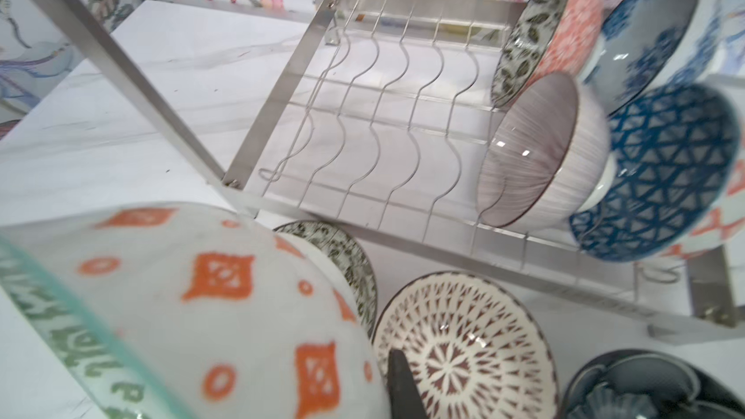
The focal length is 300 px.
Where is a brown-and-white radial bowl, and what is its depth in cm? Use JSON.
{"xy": [535, 163], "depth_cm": 25.1}
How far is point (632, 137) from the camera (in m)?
0.233
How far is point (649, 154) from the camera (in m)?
0.221
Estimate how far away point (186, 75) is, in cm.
43.3
